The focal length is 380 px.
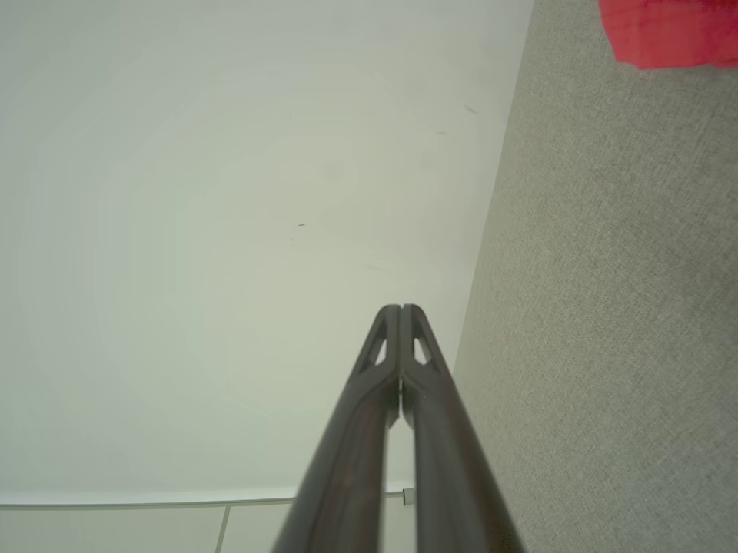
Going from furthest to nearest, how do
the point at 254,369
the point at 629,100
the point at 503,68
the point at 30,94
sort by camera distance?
the point at 254,369 → the point at 30,94 → the point at 503,68 → the point at 629,100

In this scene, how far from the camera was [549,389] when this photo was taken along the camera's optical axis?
0.244m

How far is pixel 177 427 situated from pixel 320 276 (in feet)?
1.860

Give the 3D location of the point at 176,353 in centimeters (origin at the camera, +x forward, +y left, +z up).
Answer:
(76.5, 36.5, -14.8)

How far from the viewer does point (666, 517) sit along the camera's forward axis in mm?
142

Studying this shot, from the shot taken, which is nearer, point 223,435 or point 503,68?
point 503,68

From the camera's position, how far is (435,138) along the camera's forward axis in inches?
19.84

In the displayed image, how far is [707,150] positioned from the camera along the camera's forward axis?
0.402 ft

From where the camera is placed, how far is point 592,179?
19.8 centimetres

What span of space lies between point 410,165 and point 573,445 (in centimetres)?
41.4

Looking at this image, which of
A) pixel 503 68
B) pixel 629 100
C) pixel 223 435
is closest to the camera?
pixel 629 100

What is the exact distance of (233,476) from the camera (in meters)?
1.008

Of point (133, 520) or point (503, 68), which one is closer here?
point (503, 68)

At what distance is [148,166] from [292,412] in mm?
545

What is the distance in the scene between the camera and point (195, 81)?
0.484 meters

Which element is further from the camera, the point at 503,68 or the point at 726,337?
the point at 503,68

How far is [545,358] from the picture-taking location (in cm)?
24.9

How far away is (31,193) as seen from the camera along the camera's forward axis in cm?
57.7

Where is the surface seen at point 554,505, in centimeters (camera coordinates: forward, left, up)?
(23.4, -12.1, -15.1)

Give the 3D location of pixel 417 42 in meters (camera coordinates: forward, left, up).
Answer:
(0.437, -0.057, 0.276)

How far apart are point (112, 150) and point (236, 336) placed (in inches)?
13.97

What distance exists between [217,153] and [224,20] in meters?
0.162

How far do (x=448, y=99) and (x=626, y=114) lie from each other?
0.338 metres
